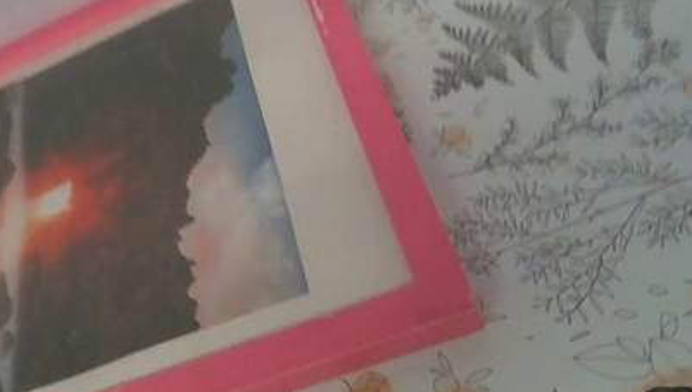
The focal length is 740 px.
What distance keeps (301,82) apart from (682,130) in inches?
7.40

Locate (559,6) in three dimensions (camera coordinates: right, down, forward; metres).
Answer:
(0.109, -0.099, 0.414)

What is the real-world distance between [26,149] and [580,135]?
332 millimetres

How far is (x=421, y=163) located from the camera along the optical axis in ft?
1.25

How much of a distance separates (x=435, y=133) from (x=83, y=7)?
29.5 cm

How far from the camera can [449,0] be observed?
0.44 m

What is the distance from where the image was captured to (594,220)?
1.112ft

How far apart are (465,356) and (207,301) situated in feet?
0.40

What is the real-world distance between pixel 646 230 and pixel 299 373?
0.15 meters

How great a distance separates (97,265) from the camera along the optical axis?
390 millimetres

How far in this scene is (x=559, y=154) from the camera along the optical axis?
36.2 cm

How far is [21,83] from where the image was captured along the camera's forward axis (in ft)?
1.67

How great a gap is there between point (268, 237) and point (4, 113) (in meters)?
0.25

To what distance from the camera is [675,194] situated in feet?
1.10

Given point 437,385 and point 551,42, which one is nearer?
point 437,385

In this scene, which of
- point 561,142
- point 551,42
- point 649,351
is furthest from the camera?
point 551,42

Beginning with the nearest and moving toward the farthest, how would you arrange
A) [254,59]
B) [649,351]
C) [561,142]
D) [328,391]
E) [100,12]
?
[649,351]
[328,391]
[561,142]
[254,59]
[100,12]

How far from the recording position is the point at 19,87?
0.51 m

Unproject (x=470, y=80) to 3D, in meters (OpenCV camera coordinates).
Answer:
(0.062, -0.060, 0.402)

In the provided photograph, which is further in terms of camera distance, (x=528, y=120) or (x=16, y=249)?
(x=16, y=249)

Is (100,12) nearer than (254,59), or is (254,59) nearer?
(254,59)

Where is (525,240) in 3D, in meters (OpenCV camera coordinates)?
(0.075, 0.019, 0.341)

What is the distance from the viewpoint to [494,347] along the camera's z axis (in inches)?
12.49
